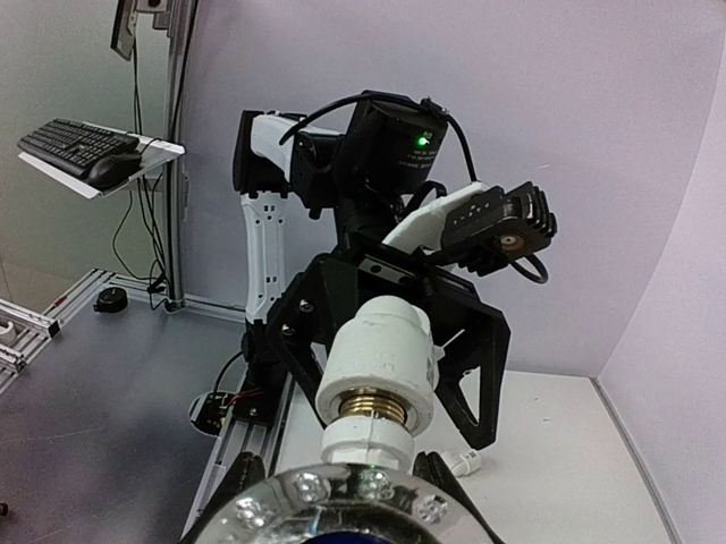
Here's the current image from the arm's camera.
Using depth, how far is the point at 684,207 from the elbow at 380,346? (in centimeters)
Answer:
94.6
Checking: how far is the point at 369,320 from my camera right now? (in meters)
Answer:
0.135
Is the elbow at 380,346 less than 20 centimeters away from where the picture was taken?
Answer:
Yes.
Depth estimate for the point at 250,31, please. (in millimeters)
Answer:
577
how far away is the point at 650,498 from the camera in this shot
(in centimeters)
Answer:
52.2
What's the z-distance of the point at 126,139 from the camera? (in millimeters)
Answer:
623
